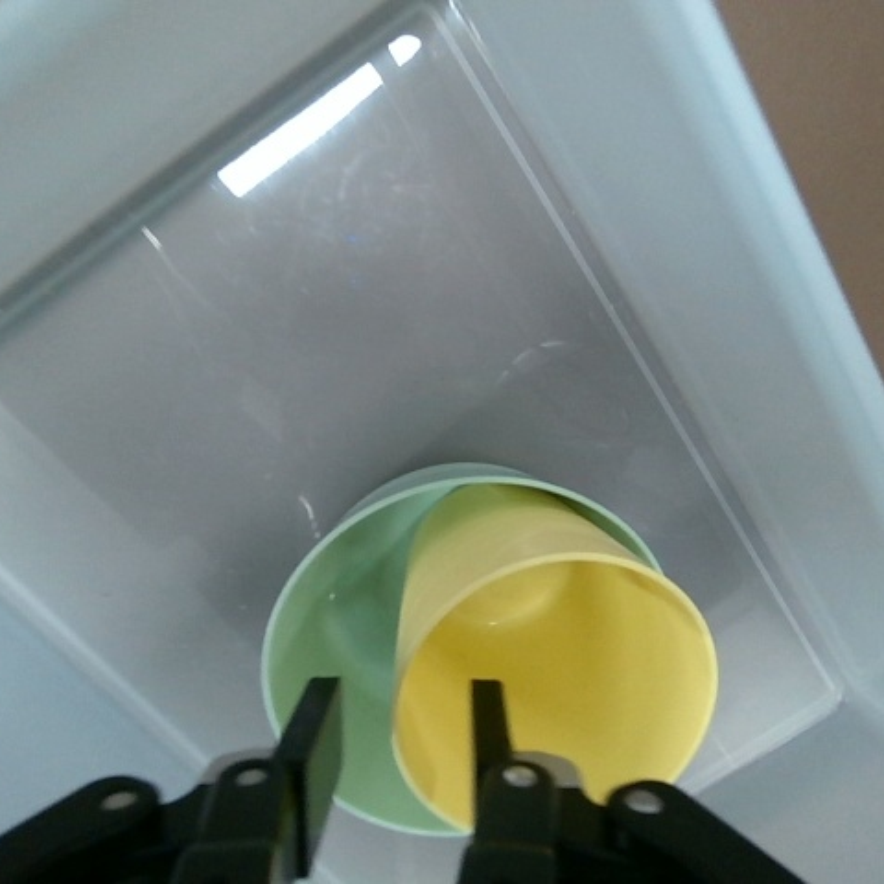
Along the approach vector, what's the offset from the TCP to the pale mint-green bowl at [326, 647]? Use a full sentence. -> Measured along the approach axis, the fingertips are short of the pale mint-green bowl at [326, 647] by 7.1 centimeters.
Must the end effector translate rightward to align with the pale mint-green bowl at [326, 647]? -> no
